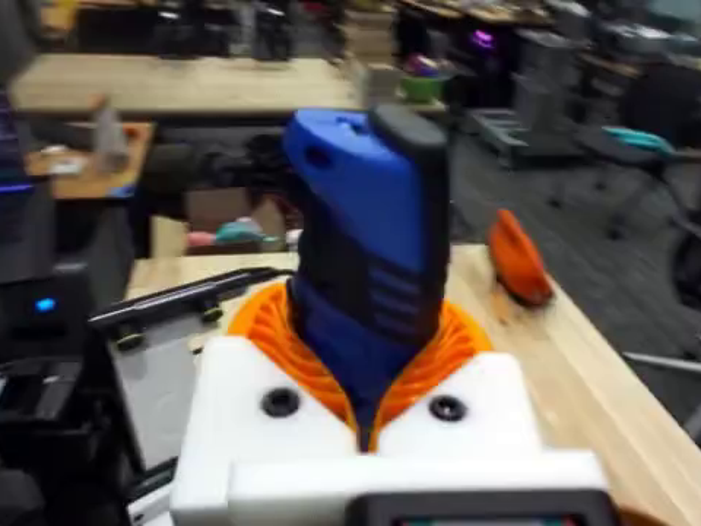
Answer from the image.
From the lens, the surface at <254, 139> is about two hundred ninety centimetres away.
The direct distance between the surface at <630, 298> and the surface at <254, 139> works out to two hundred four centimetres.
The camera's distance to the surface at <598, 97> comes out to three hundred eighty-one centimetres.
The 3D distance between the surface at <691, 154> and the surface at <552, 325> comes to three hundred forty-eight centimetres.
